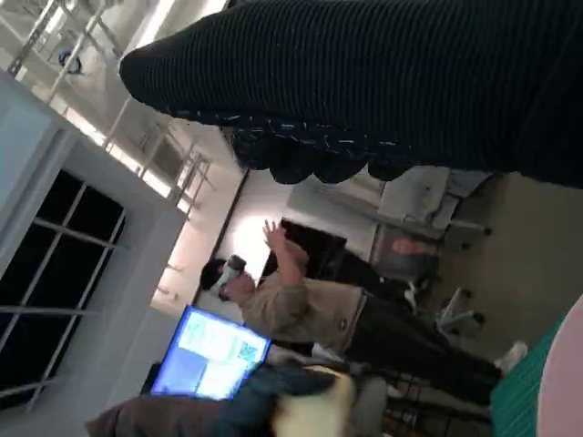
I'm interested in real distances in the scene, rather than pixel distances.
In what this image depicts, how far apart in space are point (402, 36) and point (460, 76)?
0.012 m

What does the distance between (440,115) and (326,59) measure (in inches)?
0.91

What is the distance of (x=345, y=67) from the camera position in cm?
6.7

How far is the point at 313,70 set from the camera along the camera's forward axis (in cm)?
7.0

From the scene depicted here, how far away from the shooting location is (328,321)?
1.340 meters

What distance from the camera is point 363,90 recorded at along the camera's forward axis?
6.7cm

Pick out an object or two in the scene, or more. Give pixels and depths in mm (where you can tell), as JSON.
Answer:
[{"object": "blue screen", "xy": [210, 350]}, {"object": "seated person", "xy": [301, 310], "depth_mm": 1341}]

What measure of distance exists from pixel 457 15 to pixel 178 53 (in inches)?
2.22

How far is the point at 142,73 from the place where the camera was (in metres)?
0.084

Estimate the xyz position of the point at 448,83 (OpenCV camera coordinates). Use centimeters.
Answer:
(2.7, -2.2, 6.1)

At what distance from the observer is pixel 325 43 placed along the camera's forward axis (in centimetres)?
6.8

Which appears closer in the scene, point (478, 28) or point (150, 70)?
point (478, 28)

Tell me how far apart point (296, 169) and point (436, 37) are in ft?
0.234

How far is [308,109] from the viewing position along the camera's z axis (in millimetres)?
74

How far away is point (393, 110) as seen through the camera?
0.219ft

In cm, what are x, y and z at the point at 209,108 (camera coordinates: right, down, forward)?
(-1.8, -2.5, 8.3)
